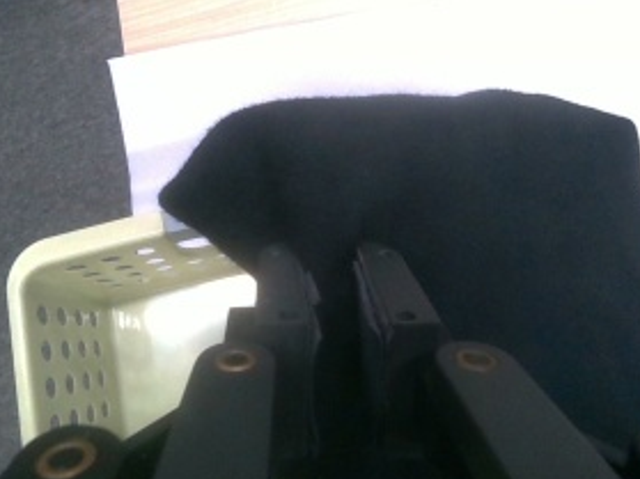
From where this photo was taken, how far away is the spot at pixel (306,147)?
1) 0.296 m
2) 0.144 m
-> 2
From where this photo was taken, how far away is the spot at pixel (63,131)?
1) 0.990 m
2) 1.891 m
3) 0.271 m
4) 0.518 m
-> 1
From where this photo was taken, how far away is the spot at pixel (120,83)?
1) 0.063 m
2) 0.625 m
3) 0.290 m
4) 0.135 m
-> 3
